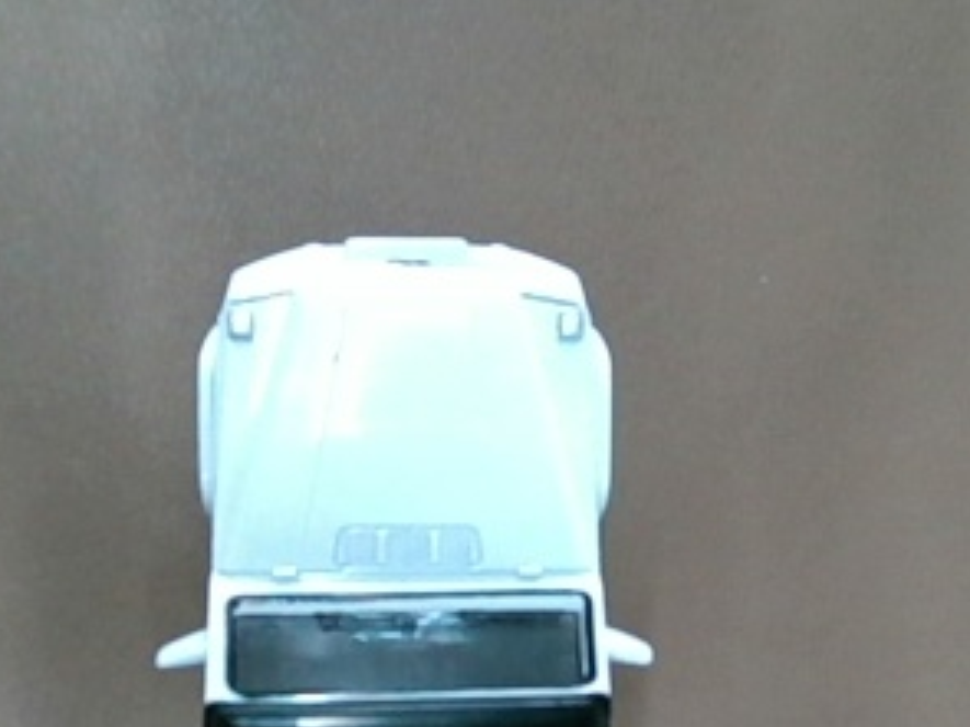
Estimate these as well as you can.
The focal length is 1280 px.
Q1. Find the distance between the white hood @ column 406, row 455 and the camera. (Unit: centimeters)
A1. 14.9 centimeters

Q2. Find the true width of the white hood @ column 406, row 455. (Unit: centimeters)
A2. 5.0 centimeters

